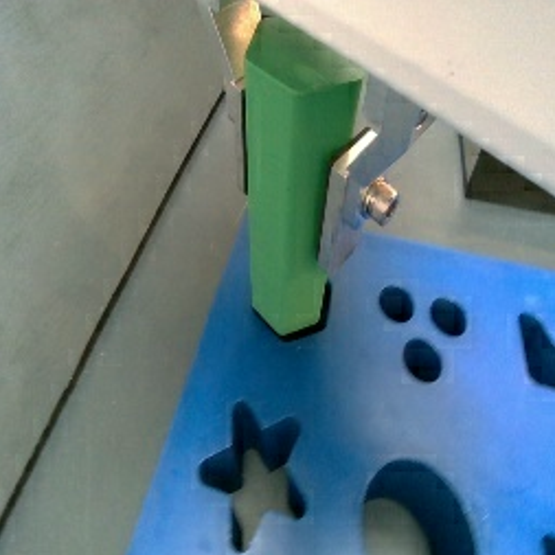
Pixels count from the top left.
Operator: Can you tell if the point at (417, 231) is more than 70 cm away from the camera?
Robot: No.
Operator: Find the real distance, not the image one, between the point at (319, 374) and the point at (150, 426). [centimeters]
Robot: 11.0 cm.
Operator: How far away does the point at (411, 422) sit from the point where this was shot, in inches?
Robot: 6.0 in.
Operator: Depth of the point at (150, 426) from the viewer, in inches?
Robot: 8.1 in.
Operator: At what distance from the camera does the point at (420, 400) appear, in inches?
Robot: 6.2 in.
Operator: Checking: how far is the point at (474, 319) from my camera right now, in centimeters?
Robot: 17.7 cm.
